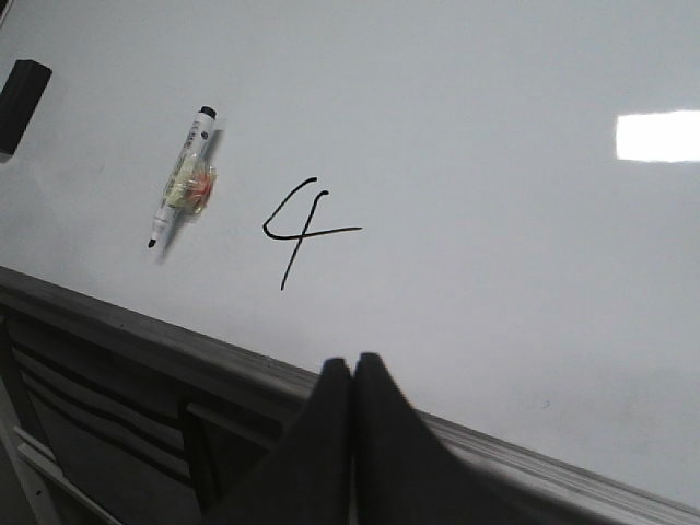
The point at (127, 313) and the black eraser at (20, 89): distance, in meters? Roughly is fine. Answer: 0.41 m
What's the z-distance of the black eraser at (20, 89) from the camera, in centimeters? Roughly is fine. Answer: 69 cm
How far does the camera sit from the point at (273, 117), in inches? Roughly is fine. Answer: 18 in
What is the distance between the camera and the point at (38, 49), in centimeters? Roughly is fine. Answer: 75 cm
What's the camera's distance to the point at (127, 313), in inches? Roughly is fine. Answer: 18 in
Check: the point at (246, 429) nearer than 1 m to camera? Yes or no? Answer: yes
